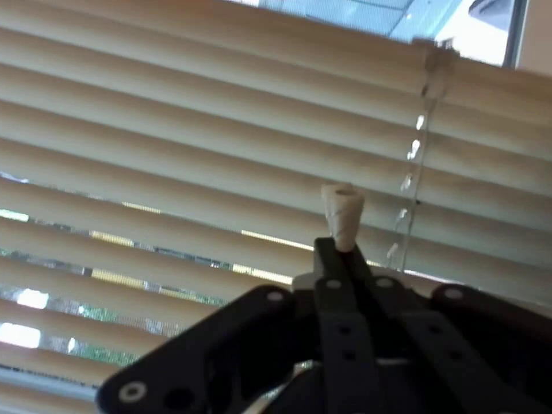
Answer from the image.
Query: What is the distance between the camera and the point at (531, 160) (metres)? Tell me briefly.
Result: Measured from the camera, the point at (531, 160) is 0.237 metres away.
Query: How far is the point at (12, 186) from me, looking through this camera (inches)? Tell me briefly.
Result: The point at (12, 186) has a depth from the camera of 8.5 inches.
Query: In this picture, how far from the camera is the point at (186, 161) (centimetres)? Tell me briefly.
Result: From the viewpoint of this photo, the point at (186, 161) is 22.2 centimetres away.
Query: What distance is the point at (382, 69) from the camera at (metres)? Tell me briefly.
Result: From where the picture was taken, the point at (382, 69) is about 0.240 metres away.
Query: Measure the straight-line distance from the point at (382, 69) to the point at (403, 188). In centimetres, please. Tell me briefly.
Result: The point at (403, 188) lies at a distance from the point at (382, 69) of about 6.8 centimetres.
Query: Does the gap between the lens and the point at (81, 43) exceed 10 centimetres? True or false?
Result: true
